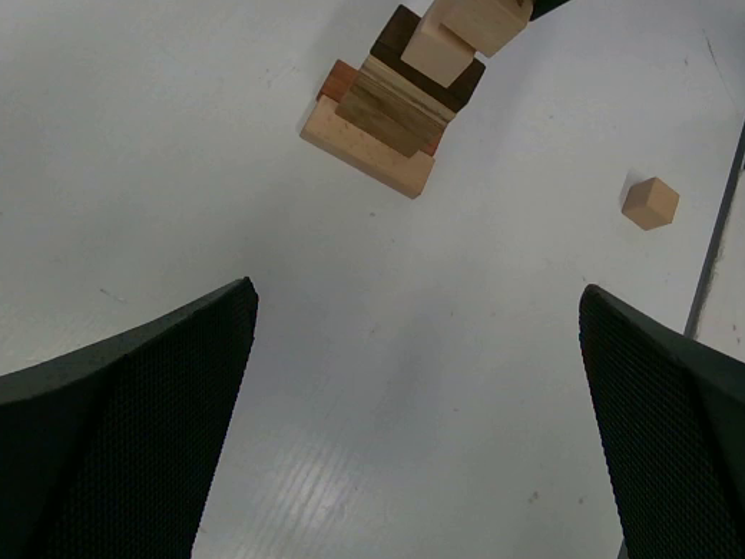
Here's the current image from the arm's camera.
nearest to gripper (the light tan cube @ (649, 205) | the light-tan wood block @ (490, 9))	The light-tan wood block
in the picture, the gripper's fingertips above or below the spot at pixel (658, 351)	Above
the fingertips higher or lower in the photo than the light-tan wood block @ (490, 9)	Lower
